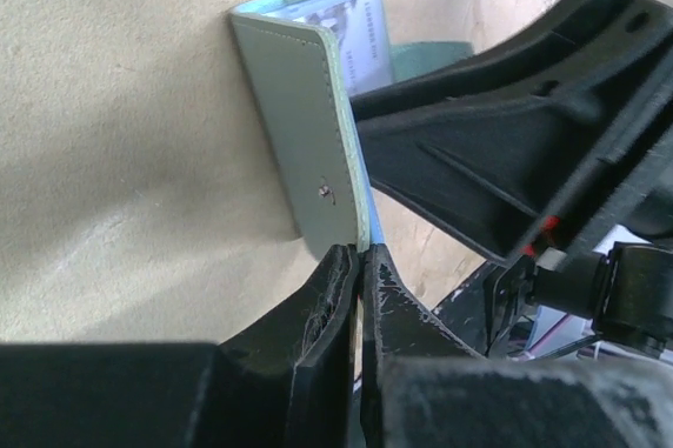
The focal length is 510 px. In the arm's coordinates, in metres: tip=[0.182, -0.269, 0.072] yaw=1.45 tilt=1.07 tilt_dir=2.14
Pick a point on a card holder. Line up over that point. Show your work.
Card holder: at (288, 51)
Spot straight below the gripper: (218, 212)
Offset right in the picture ≈ -0.005 m (measured in the arm's xy plane; from this camera angle, the point appears right of the landing spot)
Offset up in the picture ≈ 0.058 m
Picture right, in the arm's axes = (cos(yaw), sin(yaw)) = (cos(1.45), sin(1.45)) = (0.121, 0.993)
Picture up, in the arm's axes = (-sin(yaw), cos(yaw)) = (-0.993, 0.121)
Move = offset right · picture right + offset up · picture up = -0.005 · (0.121, 0.993) + 0.058 · (-0.993, 0.121) = (-0.058, 0.002) m
Target = tip + move = (0.182, -0.269) + (-0.058, 0.002) = (0.124, -0.267) m
Length of the move = √((-0.058)² + 0.002²) = 0.058 m
Lined up to begin with (within 0.02 m)? 0.058 ≥ 0.02, so no
